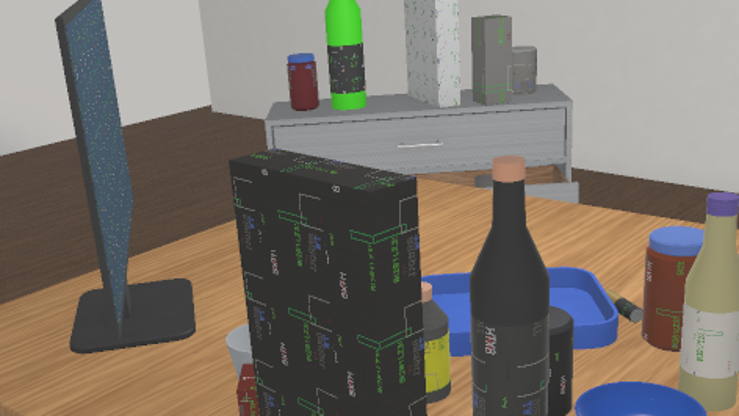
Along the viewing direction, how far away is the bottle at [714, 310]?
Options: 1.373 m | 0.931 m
0.931 m
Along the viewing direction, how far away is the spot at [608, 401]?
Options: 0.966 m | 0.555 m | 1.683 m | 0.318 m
0.966 m
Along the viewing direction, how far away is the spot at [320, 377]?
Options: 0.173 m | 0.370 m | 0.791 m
0.791 m
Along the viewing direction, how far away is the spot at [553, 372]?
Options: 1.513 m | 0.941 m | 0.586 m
0.941 m
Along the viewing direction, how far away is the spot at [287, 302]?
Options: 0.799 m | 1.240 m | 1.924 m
0.799 m
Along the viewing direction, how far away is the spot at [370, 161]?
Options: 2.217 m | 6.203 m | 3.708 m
2.217 m
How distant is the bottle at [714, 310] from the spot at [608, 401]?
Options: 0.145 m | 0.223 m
0.145 m
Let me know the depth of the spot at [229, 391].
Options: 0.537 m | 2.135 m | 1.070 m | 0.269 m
1.070 m
